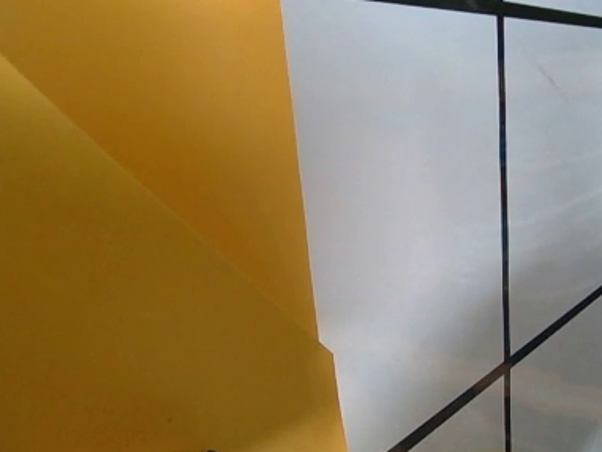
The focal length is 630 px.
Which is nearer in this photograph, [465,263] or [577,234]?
[465,263]

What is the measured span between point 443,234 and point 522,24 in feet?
0.226

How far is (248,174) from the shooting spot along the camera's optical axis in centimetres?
10.1

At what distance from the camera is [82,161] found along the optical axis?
0.079 metres

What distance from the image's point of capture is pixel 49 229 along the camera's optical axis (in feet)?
0.251

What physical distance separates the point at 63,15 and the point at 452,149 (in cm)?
9.8

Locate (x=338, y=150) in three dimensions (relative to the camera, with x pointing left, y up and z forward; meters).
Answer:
(-0.007, 0.014, 0.120)

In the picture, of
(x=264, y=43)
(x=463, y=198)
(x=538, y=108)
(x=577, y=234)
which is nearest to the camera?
(x=264, y=43)

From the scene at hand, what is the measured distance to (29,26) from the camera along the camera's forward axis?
0.075 meters

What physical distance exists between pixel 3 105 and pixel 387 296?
87 millimetres

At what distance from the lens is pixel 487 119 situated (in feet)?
0.532

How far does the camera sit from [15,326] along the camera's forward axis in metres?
0.074

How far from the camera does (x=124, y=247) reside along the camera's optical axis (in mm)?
83

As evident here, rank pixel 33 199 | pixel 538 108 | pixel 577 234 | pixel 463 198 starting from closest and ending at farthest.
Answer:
pixel 33 199
pixel 463 198
pixel 538 108
pixel 577 234

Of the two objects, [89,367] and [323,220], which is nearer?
[89,367]

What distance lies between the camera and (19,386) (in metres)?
0.074

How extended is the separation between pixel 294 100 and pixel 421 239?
50 mm

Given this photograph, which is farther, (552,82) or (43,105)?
(552,82)

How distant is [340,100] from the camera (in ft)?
0.393

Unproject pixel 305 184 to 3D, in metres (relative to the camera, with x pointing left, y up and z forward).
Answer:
(-0.001, 0.008, 0.115)

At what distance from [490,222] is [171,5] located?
0.110 metres

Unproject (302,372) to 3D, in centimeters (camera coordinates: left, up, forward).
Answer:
(0.0, -2.6, 11.0)

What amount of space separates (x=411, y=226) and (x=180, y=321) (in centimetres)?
6.7
